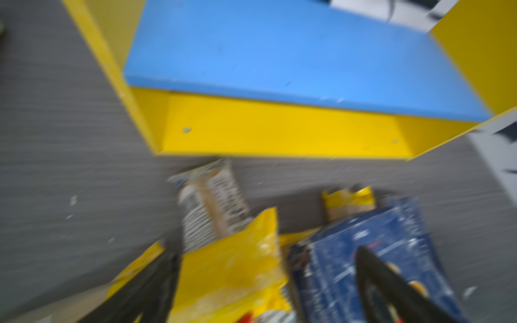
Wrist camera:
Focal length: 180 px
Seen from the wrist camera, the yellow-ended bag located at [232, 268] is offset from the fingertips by 27 mm to the left.
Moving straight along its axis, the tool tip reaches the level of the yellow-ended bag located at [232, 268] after 36 mm.
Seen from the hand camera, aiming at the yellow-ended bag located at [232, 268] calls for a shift down.
